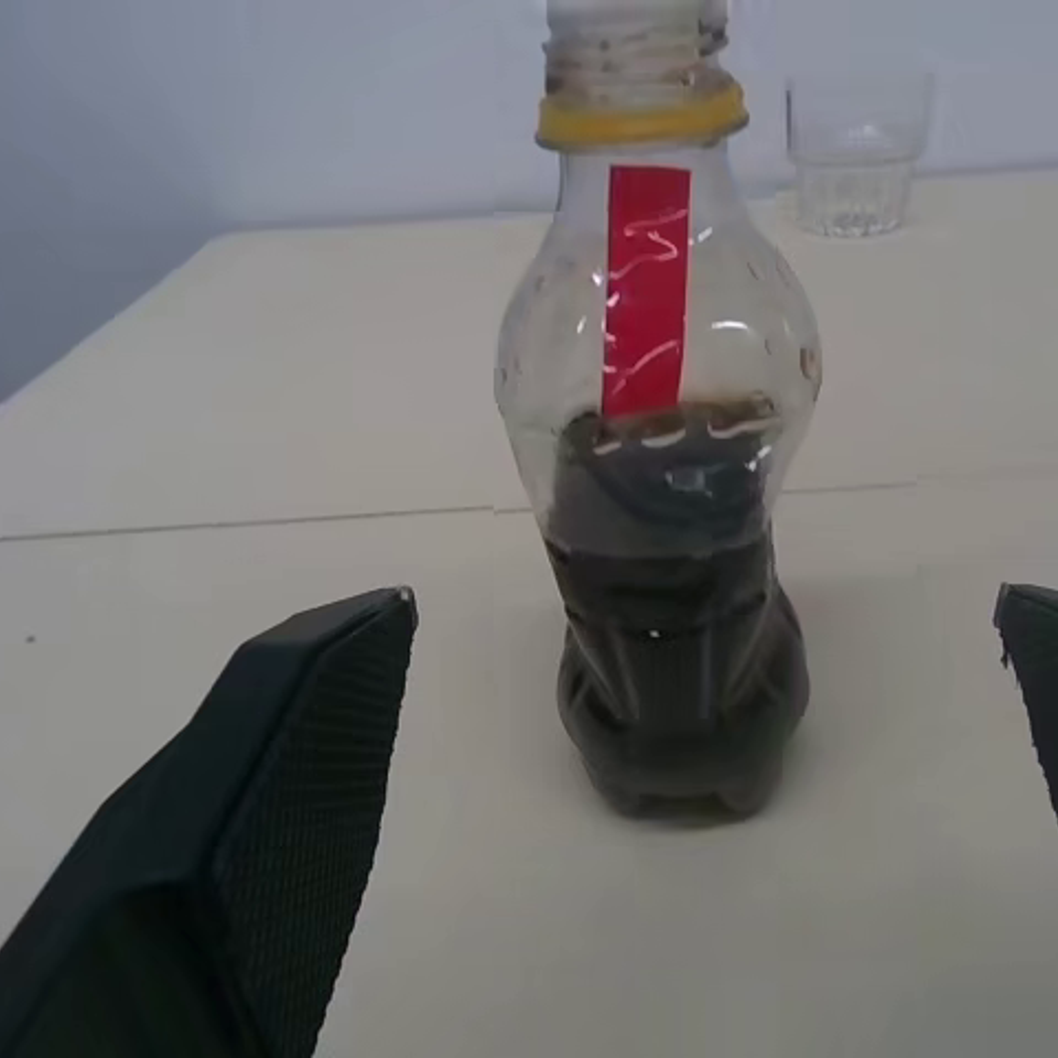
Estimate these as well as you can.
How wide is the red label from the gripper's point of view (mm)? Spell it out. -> Thirteen millimetres
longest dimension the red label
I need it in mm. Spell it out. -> Thirty-seven millimetres
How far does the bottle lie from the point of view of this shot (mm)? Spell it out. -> One hundred forty millimetres
